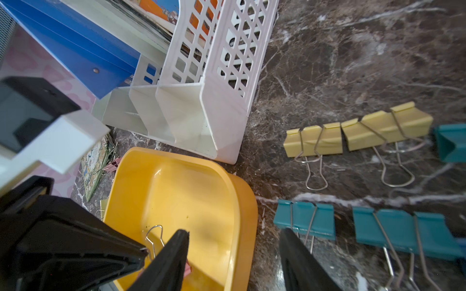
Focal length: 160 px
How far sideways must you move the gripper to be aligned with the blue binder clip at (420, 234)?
Maybe 127 mm to the right.
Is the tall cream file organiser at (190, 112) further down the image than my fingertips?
No.
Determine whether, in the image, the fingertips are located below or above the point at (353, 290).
The fingertips appear above the point at (353, 290) in the image.
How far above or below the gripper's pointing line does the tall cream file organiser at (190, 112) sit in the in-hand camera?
Moving 20 mm up aligns it.
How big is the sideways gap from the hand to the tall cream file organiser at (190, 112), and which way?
Best guess: 64 mm to the left.
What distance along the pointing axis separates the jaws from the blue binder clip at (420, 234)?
Approximately 12 mm.
